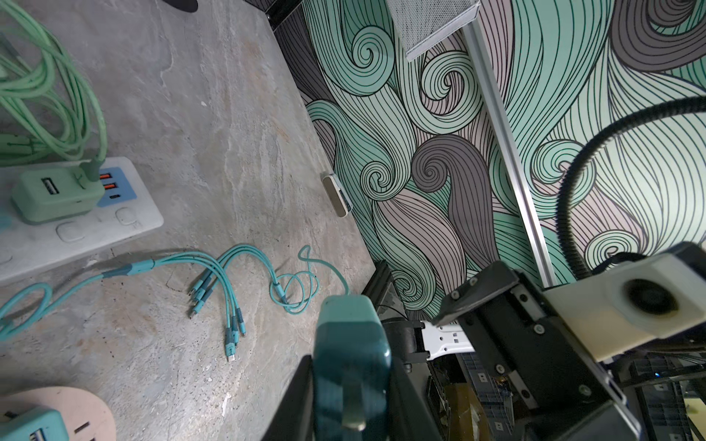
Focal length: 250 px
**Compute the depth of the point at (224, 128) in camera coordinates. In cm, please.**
42.2 centimeters.

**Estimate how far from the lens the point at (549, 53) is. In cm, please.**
50.3 centimeters.

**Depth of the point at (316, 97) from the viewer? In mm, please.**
725 millimeters.

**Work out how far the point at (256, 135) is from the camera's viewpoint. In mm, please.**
480 millimeters.

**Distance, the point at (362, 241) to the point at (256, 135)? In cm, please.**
37.7 centimeters.

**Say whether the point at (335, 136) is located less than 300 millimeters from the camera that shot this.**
No.

